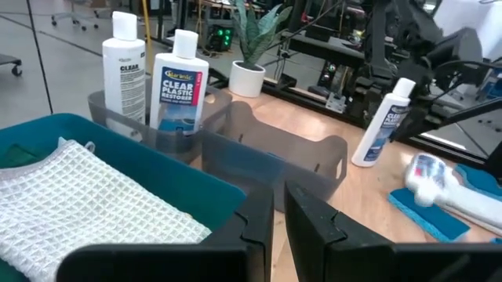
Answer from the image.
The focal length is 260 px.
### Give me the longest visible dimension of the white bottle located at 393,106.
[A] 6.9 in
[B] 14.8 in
A

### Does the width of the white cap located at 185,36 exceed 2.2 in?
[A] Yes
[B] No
B

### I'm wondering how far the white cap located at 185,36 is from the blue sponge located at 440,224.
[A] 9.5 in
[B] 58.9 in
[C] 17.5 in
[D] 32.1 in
C

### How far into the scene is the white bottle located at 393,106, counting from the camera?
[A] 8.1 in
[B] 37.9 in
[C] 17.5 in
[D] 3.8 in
C

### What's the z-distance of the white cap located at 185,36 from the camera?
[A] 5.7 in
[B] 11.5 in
B

